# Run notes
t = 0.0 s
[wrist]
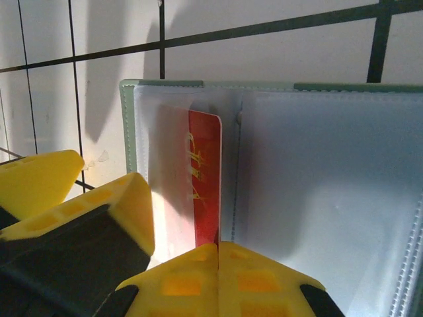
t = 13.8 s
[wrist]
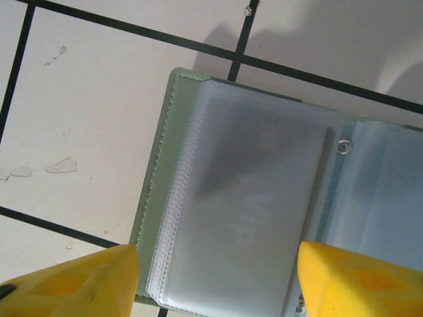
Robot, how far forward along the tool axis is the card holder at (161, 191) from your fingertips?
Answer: 2.6cm
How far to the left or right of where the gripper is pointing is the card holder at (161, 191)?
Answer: left by 2.3cm
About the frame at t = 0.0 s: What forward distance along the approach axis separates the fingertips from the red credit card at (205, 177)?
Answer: 1.5cm
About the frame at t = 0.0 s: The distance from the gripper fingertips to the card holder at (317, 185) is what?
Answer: 4.5cm
